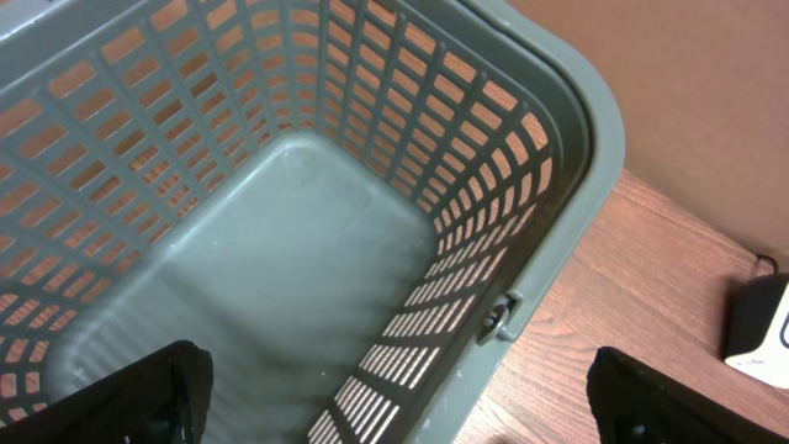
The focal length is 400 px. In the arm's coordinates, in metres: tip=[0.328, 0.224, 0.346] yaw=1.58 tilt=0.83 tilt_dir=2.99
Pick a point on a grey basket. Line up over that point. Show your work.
Grey basket: at (580, 111)
Going straight down, the gripper lands at: (335, 371)
Offset right in the picture ≈ 0.113 m
Offset up in the picture ≈ 0.133 m
Picture right, in the arm's axes = (cos(yaw), sin(yaw)) = (cos(1.58), sin(1.58)) = (-0.009, 1.000)
Picture up, in the arm's axes = (-sin(yaw), cos(yaw)) = (-1.000, -0.009)
Move = offset right * picture right + offset up * picture up = 0.113 * (-0.009, 1.000) + 0.133 * (-1.000, -0.009) = (-0.134, 0.112) m
Target = tip + move = (0.328, 0.224) + (-0.134, 0.112) = (0.194, 0.336) m
Length of the move = sqrt((-0.134)^2 + 0.112^2) = 0.175 m
Lined up already (within 0.02 m)? 0.175 >= 0.02, so no
